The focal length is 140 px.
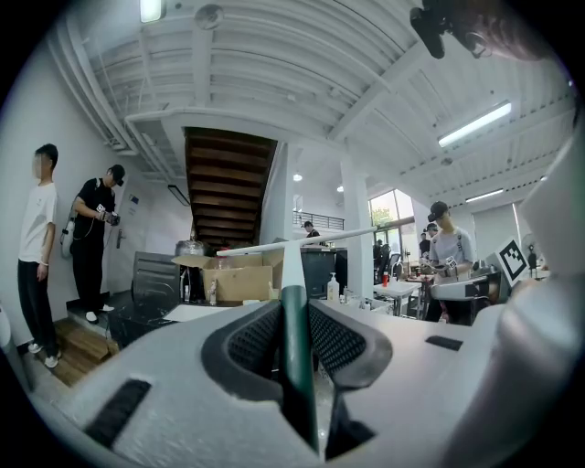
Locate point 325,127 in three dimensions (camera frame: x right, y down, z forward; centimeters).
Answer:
(46.8, -149.0, 164.6)

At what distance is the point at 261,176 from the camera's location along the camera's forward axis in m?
2.15

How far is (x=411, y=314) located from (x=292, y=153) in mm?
3425

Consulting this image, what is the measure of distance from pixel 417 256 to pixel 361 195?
230.52 inches

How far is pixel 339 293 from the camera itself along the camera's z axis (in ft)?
5.52

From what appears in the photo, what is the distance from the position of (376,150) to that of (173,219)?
488.6cm

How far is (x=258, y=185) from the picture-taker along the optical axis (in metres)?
2.27

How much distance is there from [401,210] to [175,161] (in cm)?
858.4

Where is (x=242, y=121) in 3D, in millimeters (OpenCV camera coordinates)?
(-567, -1271, 1266)

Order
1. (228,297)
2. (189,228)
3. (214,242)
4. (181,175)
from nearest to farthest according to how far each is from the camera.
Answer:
(228,297), (181,175), (214,242), (189,228)

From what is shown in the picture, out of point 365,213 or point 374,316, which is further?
point 365,213

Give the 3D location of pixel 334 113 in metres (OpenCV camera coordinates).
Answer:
(0.530, -1.528, 1.406)

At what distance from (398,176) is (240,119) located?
302.5 centimetres

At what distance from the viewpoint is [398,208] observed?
19.361 ft

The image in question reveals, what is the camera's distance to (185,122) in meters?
1.12

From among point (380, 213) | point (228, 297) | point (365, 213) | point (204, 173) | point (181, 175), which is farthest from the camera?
point (380, 213)

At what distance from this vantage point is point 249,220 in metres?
2.72

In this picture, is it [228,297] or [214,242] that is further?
[214,242]

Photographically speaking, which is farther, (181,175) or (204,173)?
(181,175)

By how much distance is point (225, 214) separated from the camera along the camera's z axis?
2517 millimetres

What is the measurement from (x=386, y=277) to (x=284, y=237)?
1591mm

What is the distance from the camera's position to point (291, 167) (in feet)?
5.22

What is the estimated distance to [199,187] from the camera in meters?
1.96
